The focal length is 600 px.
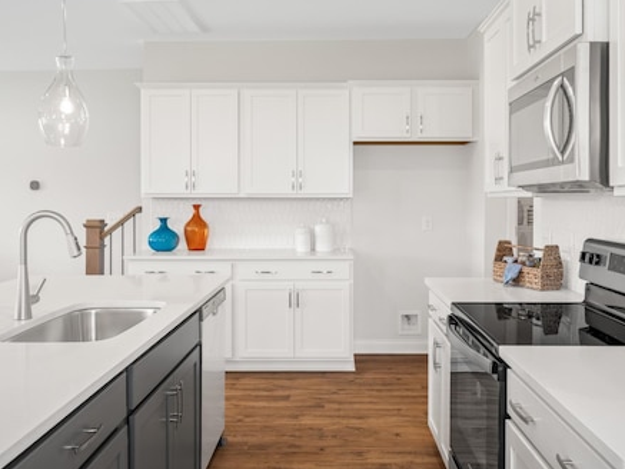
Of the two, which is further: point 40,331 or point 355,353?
point 355,353

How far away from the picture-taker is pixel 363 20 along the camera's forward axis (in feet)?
14.5

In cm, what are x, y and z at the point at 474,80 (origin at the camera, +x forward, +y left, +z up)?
(467, -128, 122)

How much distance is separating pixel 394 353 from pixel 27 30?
3.94m

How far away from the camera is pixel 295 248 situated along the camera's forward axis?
5.04 meters

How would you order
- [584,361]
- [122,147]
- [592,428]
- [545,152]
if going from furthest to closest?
[122,147] > [545,152] > [584,361] > [592,428]

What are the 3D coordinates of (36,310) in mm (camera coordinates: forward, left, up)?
(2352, 1054, -291)

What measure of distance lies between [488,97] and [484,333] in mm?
1669

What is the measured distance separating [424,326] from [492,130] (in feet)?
7.93

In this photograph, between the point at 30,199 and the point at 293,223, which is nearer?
the point at 293,223

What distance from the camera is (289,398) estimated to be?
13.4 feet

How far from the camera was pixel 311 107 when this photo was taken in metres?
4.77

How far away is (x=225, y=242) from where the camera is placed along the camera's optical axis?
16.9ft

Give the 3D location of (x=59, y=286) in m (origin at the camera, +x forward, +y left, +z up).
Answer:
(2.97, 1.23, -0.25)

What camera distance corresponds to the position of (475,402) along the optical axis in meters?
1.98

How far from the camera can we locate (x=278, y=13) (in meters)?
4.26

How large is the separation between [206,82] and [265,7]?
1.03m

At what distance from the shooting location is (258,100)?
4775 millimetres

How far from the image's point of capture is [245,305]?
463cm

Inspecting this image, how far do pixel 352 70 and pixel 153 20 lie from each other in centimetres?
162

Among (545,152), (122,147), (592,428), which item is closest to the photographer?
(592,428)

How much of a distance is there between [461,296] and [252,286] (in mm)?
2308

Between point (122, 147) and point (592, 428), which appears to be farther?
point (122, 147)
